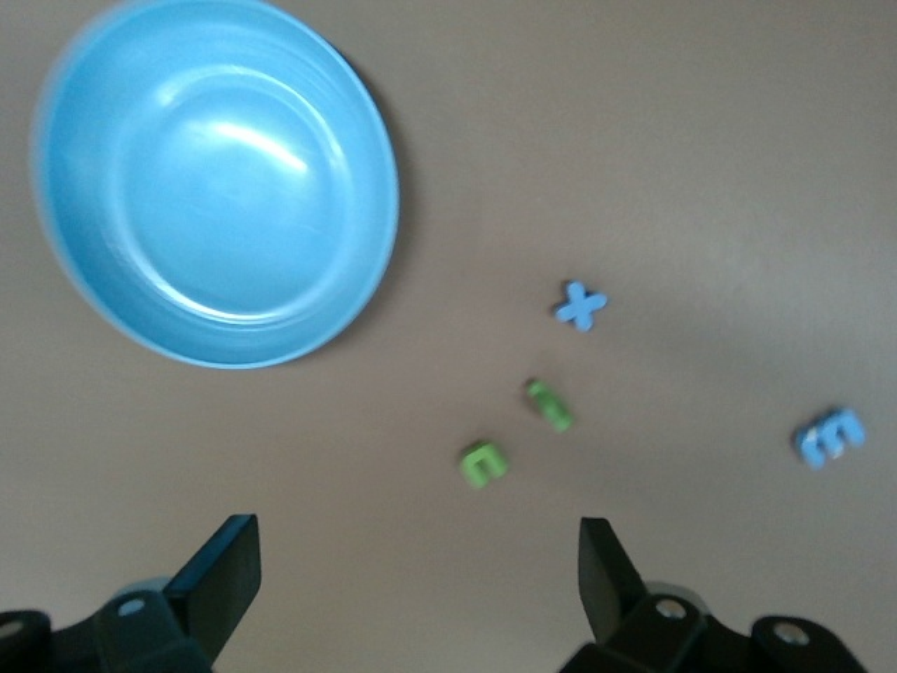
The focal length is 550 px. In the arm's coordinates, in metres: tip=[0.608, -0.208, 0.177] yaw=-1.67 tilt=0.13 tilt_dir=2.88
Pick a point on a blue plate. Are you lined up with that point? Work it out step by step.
Blue plate: at (215, 181)
Going straight down, the gripper lands at: (442, 378)
Gap right in the picture ≈ -0.128 m
Gap up in the picture ≈ 0.123 m
Picture right, in the arm's axes = (cos(yaw), sin(yaw)) = (cos(-1.67), sin(-1.67)) = (-0.099, -0.995)
Picture up, in the arm's axes = (-sin(yaw), cos(yaw)) = (0.995, -0.099)
Move = gap right × picture right + gap up × picture up = -0.128 × (-0.099, -0.995) + 0.123 × (0.995, -0.099) = (0.135, 0.115) m
New position = tip + move = (0.608, -0.208) + (0.135, 0.115) = (0.743, -0.093) m
Distance to move = √(0.135² + 0.115²) = 0.177 m
Lined up (within 0.02 m)? 0.177 ≥ 0.02, so no
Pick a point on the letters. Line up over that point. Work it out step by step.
Letters: at (480, 464)
Going straight down, the gripper lands at: (442, 378)
Gap right in the picture ≈ 0.023 m
Gap up in the picture ≈ -0.059 m
Picture right, in the arm's axes = (cos(yaw), sin(yaw)) = (cos(-1.67), sin(-1.67)) = (-0.099, -0.995)
Picture up, in the arm's axes = (-sin(yaw), cos(yaw)) = (0.995, -0.099)
Move = gap right × picture right + gap up × picture up = 0.023 × (-0.099, -0.995) + (-0.059) × (0.995, -0.099) = (-0.061, -0.017) m
New position = tip + move = (0.608, -0.208) + (-0.061, -0.017) = (0.547, -0.225) m
Distance to move = √((-0.061)² + (-0.017)²) = 0.063 m
Already lined up (within 0.02 m)? 0.063 ≥ 0.02, so no
